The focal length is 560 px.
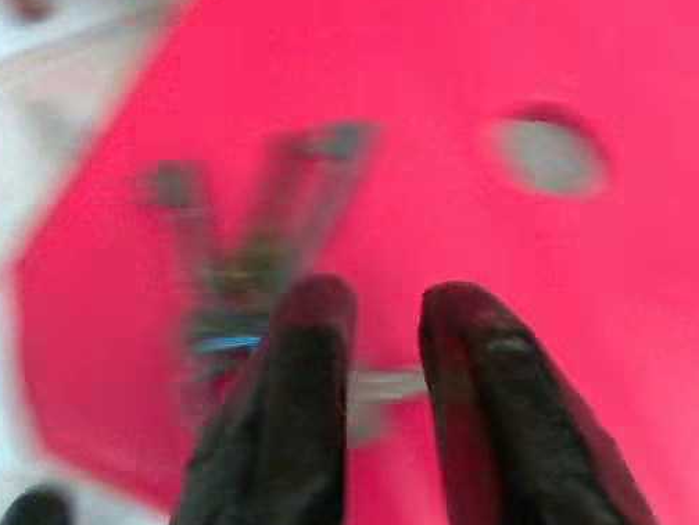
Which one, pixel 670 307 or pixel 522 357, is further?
pixel 670 307

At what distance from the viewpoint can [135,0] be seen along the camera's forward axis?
2.601 ft

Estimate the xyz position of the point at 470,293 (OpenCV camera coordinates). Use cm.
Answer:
(1.9, 0.5, 8.9)

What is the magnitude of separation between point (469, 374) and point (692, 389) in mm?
83

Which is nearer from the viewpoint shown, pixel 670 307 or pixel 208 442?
pixel 208 442

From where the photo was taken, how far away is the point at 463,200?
0.148 m

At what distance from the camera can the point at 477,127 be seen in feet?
0.521

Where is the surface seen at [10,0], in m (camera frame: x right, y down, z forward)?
(-0.481, -0.371, 0.792)

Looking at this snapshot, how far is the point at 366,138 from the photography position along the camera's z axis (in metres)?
0.154

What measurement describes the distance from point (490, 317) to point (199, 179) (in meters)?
0.095

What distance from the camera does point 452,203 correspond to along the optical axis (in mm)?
147

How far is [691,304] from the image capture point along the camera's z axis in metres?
0.129

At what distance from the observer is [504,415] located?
6.1 cm

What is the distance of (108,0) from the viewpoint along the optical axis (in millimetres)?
794

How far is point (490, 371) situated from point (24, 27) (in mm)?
932

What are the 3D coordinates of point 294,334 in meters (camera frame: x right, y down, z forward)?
(-0.007, 0.009, 0.069)

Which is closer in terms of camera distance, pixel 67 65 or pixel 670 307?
pixel 670 307

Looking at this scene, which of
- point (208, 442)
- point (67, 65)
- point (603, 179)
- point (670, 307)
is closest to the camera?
point (208, 442)

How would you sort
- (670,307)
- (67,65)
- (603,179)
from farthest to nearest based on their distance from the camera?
(67,65) > (603,179) > (670,307)

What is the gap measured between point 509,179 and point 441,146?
21 mm

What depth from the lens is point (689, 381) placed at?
0.401ft

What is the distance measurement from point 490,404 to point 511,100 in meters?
0.123
